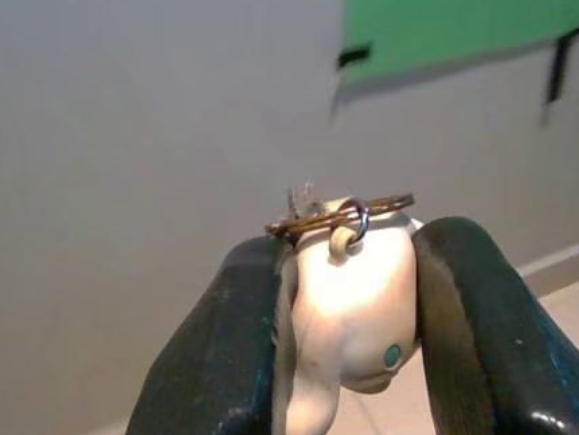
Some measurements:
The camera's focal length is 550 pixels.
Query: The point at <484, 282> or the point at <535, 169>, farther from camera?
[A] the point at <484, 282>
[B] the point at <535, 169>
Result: B
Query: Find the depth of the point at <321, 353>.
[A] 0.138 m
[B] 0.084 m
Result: B
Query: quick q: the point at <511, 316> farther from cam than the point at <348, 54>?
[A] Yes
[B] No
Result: B
